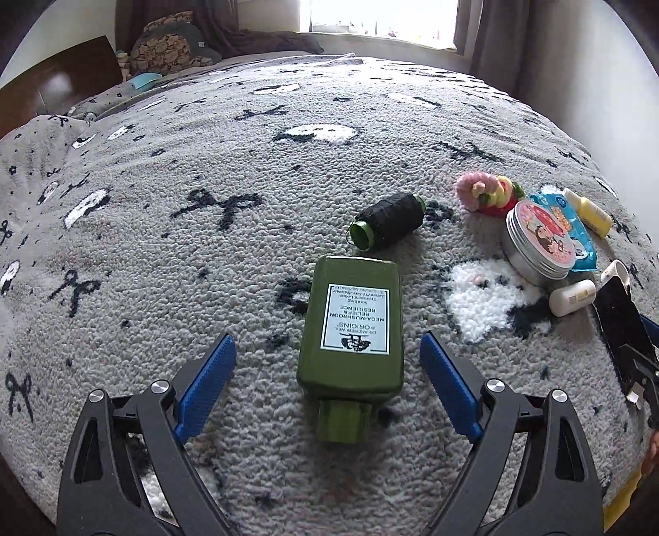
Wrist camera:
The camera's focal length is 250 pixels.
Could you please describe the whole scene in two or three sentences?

A gripper with two dark jaws and blue pads is positioned over a bed covered with a fuzzy, patterned blanket. A labelled bottle and a spool of thread lie near the middle, with a round tin, small containers and other little items grouped to the right. A bright window with curtains is at the far end of the bed.

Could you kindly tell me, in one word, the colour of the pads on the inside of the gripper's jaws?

Blue

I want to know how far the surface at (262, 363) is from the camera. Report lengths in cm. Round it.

11

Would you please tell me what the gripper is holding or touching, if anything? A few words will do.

It isn't holding anything.

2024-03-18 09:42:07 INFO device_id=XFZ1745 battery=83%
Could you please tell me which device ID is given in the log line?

The device ID is XFZ1745.

